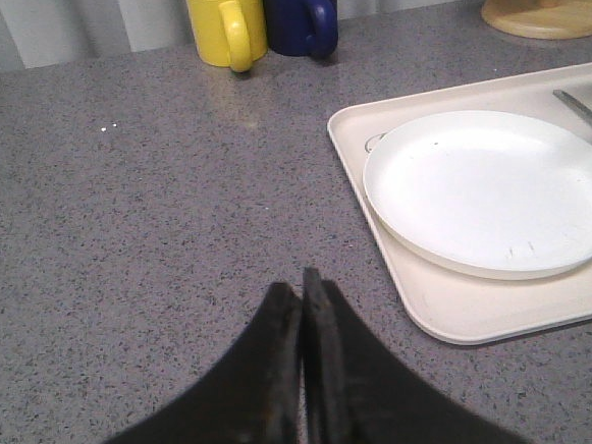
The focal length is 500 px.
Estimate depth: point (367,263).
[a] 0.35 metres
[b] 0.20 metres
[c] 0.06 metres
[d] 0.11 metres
a
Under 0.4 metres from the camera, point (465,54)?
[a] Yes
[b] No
b
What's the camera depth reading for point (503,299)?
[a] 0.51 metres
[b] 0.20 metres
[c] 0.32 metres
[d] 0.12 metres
c
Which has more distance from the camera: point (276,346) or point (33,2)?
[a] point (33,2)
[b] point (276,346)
a
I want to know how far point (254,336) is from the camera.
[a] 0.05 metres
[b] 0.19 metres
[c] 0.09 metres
c
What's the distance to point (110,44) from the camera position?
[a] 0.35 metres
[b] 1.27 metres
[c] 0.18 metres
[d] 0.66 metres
d
